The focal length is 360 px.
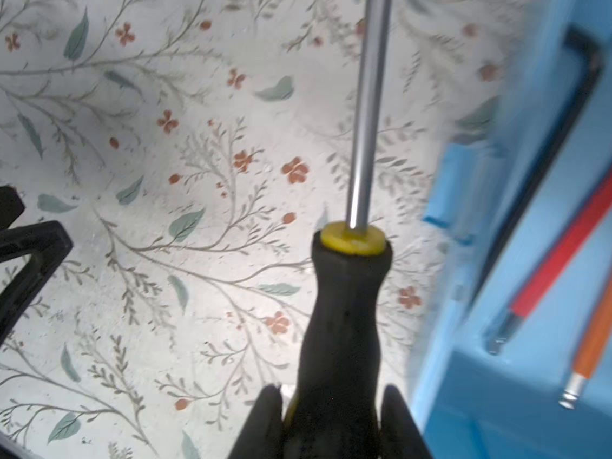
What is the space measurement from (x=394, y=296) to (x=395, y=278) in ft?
0.036

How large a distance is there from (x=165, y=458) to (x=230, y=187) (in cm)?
19.1

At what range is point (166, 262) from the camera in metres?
0.262

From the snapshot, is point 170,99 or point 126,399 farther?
point 126,399

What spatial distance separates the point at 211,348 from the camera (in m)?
0.264

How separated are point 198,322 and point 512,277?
0.207m

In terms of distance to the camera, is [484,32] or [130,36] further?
[130,36]

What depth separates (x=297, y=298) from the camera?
24.6 centimetres

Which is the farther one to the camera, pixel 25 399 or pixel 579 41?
pixel 25 399

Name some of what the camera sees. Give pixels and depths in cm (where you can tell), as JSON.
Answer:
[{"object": "red hex key", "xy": [588, 220], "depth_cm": 19.6}, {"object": "screwdriver", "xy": [340, 333]}, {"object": "black hex key", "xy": [540, 175], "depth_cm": 19.9}]

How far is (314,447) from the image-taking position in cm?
8.0

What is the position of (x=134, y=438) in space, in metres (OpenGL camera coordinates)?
(-0.123, -0.141, -0.286)

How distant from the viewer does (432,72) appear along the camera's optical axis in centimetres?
21.0

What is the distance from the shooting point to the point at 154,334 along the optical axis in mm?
272

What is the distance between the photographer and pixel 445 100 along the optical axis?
0.211 m

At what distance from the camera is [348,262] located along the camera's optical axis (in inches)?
3.26

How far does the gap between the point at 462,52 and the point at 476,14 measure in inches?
0.85

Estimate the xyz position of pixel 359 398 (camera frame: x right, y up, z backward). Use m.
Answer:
(0.012, -0.034, -0.080)
